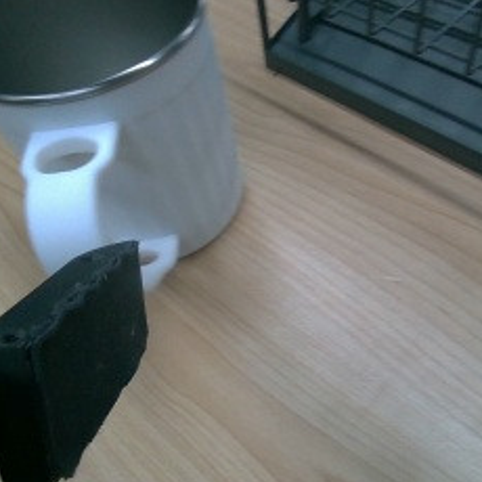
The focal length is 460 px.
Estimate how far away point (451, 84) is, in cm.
24.4
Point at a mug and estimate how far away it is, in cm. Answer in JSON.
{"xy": [107, 154], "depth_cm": 13.1}
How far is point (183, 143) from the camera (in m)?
0.16
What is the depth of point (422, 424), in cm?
16.7
